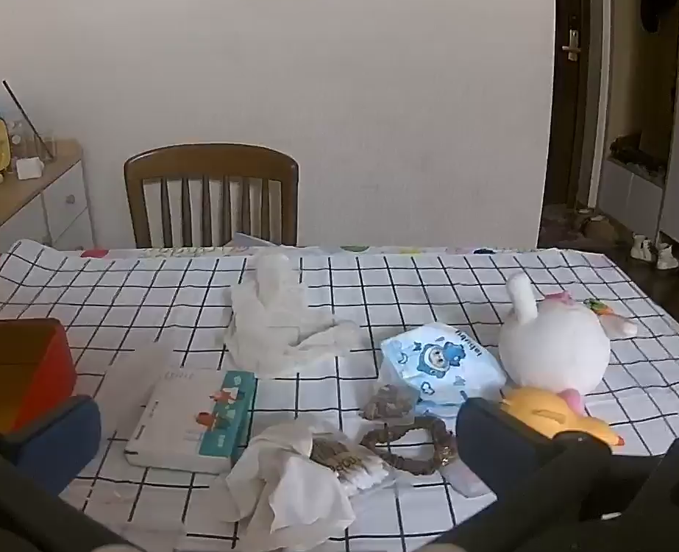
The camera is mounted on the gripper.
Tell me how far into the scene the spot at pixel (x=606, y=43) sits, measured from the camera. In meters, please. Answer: 2.688
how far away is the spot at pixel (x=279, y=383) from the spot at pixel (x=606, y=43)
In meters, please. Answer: 3.067
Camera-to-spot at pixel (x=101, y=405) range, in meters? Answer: 0.456
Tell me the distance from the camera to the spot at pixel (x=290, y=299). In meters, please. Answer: 0.610
